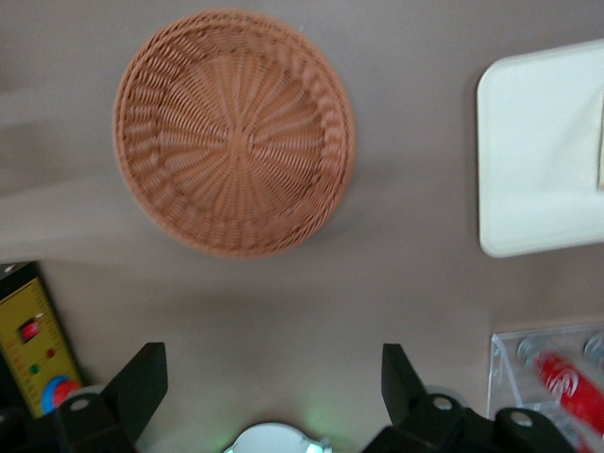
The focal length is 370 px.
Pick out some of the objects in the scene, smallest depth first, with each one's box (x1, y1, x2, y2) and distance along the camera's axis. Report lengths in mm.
- red bottle: [518, 338, 604, 436]; 467 mm
- white plastic tray: [478, 40, 604, 257]; 472 mm
- brown wicker basket: [114, 9, 356, 258]; 477 mm
- yellow black control box: [0, 262, 82, 418]; 534 mm
- clear plastic container: [488, 325, 604, 453]; 589 mm

